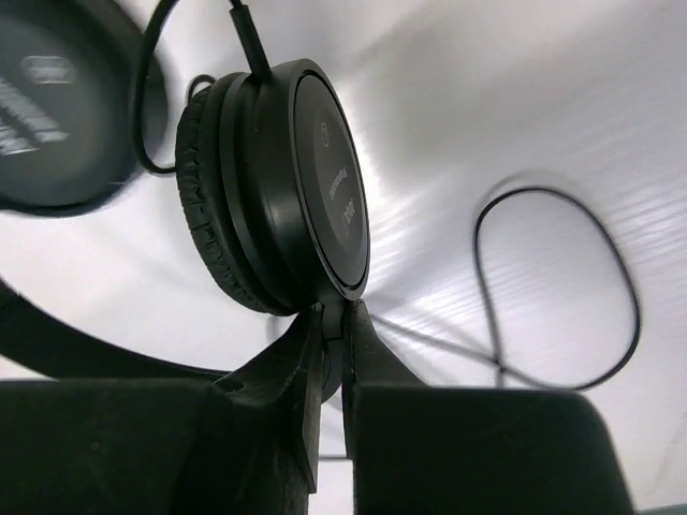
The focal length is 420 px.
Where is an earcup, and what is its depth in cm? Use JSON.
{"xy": [199, 174], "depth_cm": 10.4}
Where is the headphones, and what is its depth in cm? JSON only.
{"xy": [268, 168], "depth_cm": 10.7}
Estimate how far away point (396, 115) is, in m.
0.19
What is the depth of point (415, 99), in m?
0.18
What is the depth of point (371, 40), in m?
0.18
